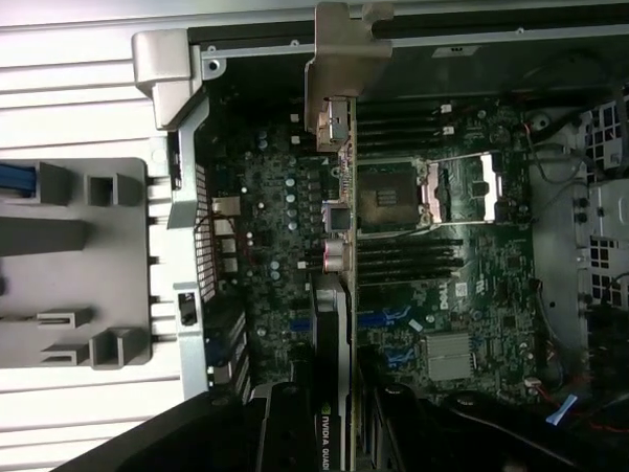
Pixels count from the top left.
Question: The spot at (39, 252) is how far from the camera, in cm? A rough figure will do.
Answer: 33 centimetres

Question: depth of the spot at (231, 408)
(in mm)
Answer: 97 millimetres

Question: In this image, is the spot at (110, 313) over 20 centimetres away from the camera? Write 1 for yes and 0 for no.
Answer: 1

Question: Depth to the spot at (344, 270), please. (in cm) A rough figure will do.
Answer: 15 centimetres

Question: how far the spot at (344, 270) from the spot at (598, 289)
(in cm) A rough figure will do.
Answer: 37 centimetres

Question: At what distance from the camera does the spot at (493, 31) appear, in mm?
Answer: 252 millimetres

